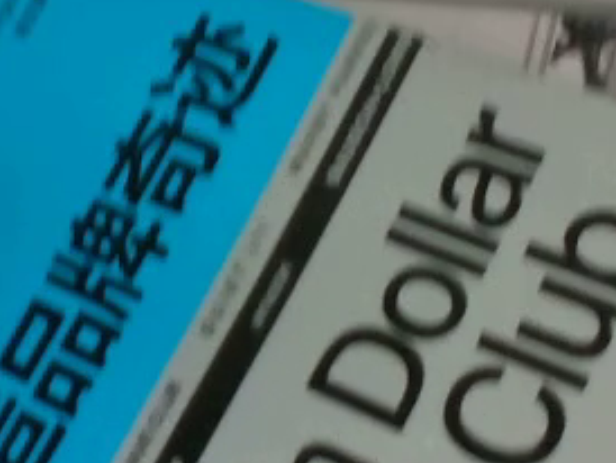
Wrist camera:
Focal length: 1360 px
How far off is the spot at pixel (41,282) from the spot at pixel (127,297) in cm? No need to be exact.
The Euclidean distance from the spot at pixel (127,297) to the spot at pixel (41,282) measures 2 centimetres.

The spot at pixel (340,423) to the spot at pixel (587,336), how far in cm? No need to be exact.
Straight-line distance, the spot at pixel (340,423) to the spot at pixel (587,336): 5 centimetres.

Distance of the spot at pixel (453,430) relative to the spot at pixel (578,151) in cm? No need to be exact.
The actual distance between the spot at pixel (578,151) and the spot at pixel (453,430) is close to 6 centimetres.

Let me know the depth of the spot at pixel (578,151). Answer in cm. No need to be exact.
From where the picture was taken, the spot at pixel (578,151) is about 29 centimetres away.

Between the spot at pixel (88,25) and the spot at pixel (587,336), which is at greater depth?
Depth comparison of the spot at pixel (88,25) and the spot at pixel (587,336): the farther is the spot at pixel (88,25).

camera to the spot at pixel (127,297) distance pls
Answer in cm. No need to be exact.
The spot at pixel (127,297) lies at roughly 30 centimetres from the camera.

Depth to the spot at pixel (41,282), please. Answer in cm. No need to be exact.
In this image, the depth of the spot at pixel (41,282) is roughly 31 centimetres.

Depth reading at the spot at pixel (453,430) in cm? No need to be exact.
The z-distance from the camera to the spot at pixel (453,430) is 27 centimetres.

